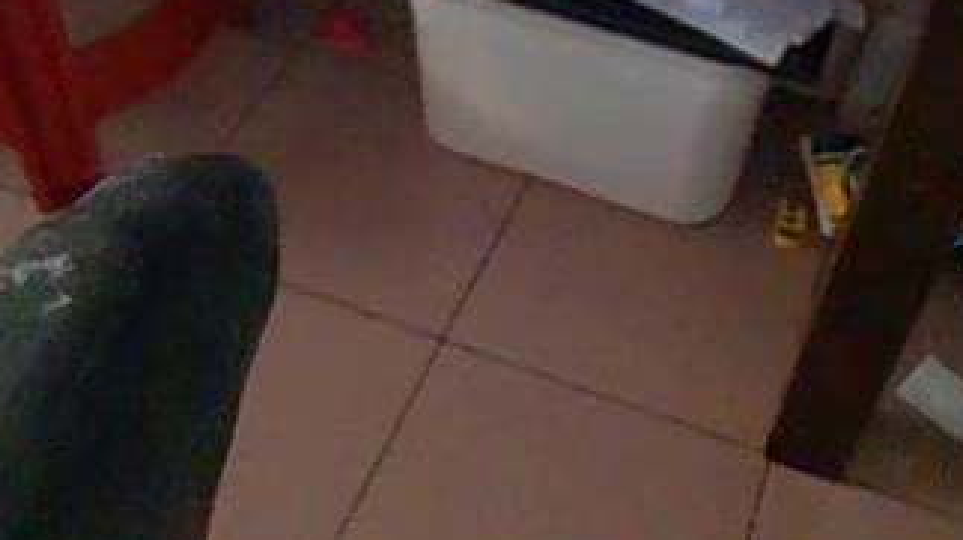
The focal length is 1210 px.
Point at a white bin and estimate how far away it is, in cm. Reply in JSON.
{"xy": [621, 120], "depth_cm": 94.9}
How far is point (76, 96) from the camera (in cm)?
93.0
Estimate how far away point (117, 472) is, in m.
0.069
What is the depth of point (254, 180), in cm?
9.4
